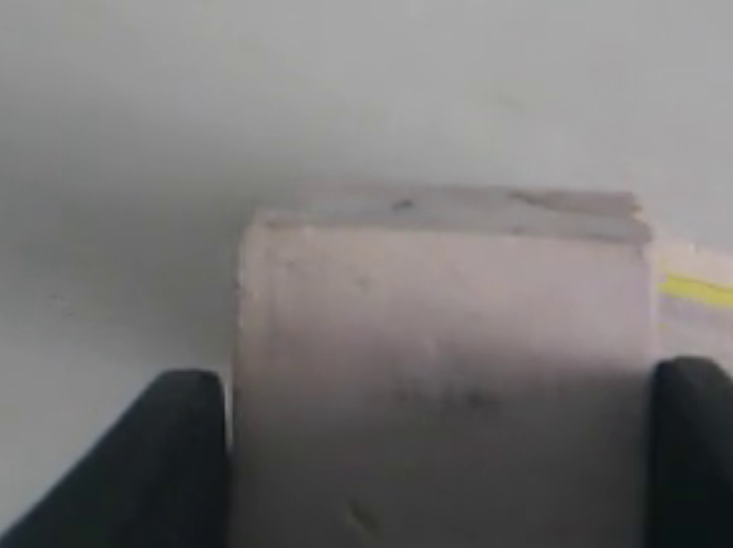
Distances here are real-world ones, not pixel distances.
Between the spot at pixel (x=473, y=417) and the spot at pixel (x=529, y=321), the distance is 1.1 centimetres.
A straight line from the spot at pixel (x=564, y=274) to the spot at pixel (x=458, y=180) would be 30.6 centimetres long.
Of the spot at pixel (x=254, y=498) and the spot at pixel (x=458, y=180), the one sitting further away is the spot at pixel (x=458, y=180).
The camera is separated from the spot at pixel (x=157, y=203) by 43.7 centimetres.
